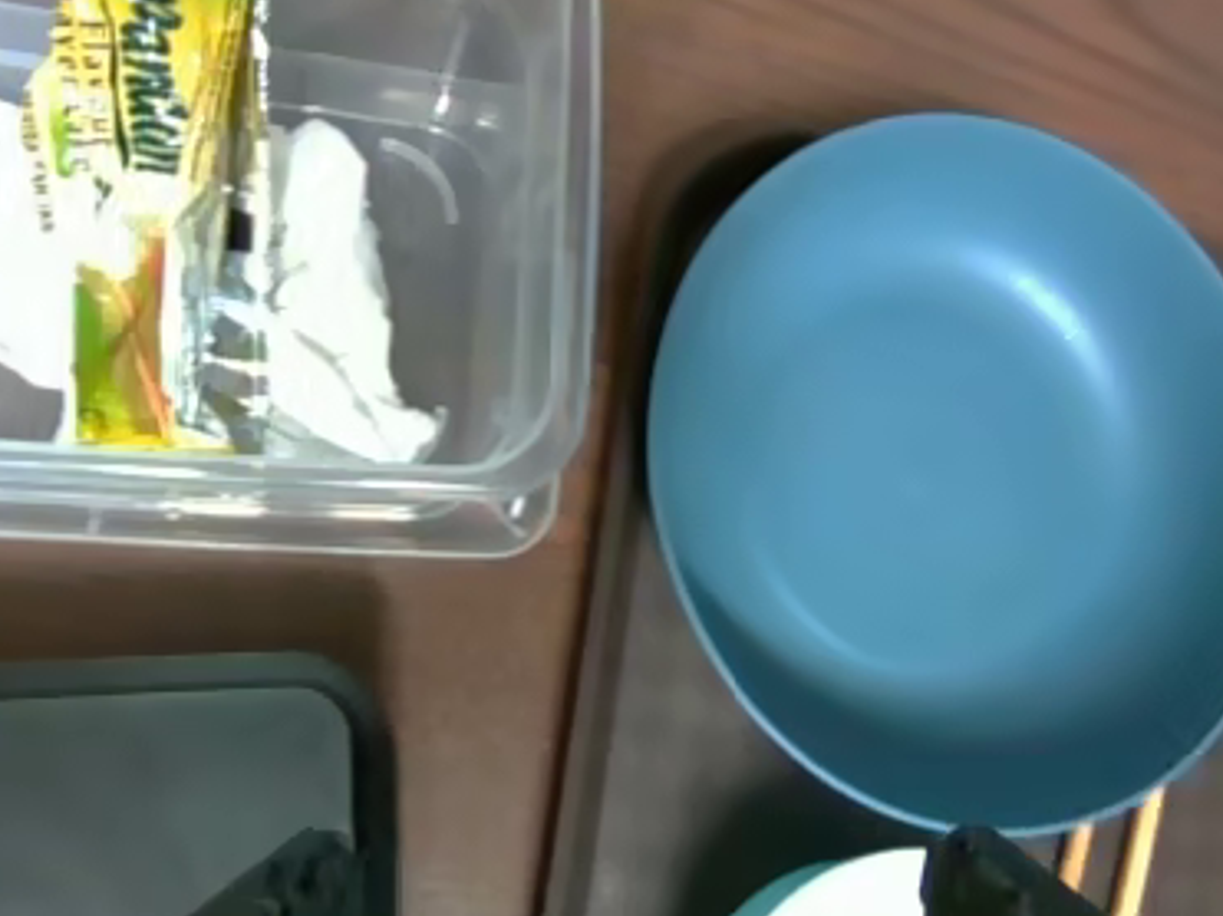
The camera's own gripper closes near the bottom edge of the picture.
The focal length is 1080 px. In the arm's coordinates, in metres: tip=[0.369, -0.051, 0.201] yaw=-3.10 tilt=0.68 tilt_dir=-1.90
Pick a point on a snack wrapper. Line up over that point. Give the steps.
Snack wrapper: pixel (143, 212)
Going straight down, the gripper lands at: (414, 750)
Gap right in the picture: about -0.072 m
Gap up in the picture: about 0.123 m
Picture right, in the arm's axes = (cos(yaw), sin(yaw)) = (cos(-3.10), sin(-3.10)) = (-0.999, -0.042)
Picture up, in the arm's axes = (-sin(yaw), cos(yaw)) = (0.042, -0.999)
Move = gap right * picture right + gap up * picture up = -0.072 * (-0.999, -0.042) + 0.123 * (0.042, -0.999) = (0.077, -0.120) m
New position = tip + move = (0.369, -0.051) + (0.077, -0.120) = (0.446, -0.171) m
Length of the move = sqrt(0.077^2 + (-0.120)^2) = 0.143 m
Lined up before the move (within 0.02 m)? 0.143 >= 0.02, so no
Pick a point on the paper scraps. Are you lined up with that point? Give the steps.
Paper scraps: pixel (351, 278)
Going straight down, the gripper lands at: (414, 750)
Gap right in the picture: about -0.024 m
Gap up in the picture: about 0.120 m
Picture right, in the arm's axes = (cos(yaw), sin(yaw)) = (cos(-3.10), sin(-3.10)) = (-0.999, -0.042)
Picture up, in the arm's axes = (-sin(yaw), cos(yaw)) = (0.042, -0.999)
Move = gap right * picture right + gap up * picture up = -0.024 * (-0.999, -0.042) + 0.120 * (0.042, -0.999) = (0.029, -0.119) m
New position = tip + move = (0.369, -0.051) + (0.029, -0.119) = (0.398, -0.170) m
Length of the move = sqrt(0.029^2 + (-0.119)^2) = 0.122 m
Lined up (within 0.02 m)? 0.122 >= 0.02, so no
